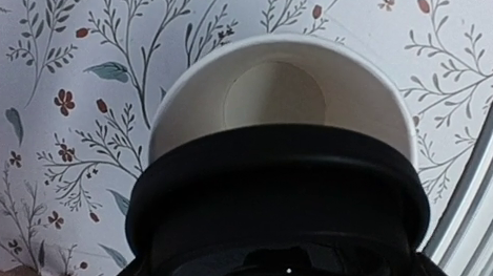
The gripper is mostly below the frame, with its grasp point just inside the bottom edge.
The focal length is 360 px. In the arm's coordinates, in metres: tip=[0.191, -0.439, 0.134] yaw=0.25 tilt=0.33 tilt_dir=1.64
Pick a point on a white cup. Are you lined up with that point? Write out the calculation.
White cup: pixel (269, 79)
Where the gripper would land: (281, 273)
Gap right in the image ≈ 0.001 m
Gap up in the image ≈ 0.045 m
Image right, in the arm's axes = (cos(yaw), sin(yaw)) = (cos(0.25), sin(0.25)) = (0.969, 0.247)
Image up, in the arm's axes = (-sin(yaw), cos(yaw)) = (-0.247, 0.969)
Move = gap right × image right + gap up × image up = 0.001 × (0.969, 0.247) + 0.045 × (-0.247, 0.969) = (-0.010, 0.044) m
Goal = tip + move = (0.191, -0.439) + (-0.010, 0.044) = (0.181, -0.395) m
Distance to move = √((-0.010)² + 0.044²) = 0.045 m
Lined up (within 0.02 m)? 0.045 ≥ 0.02, so no
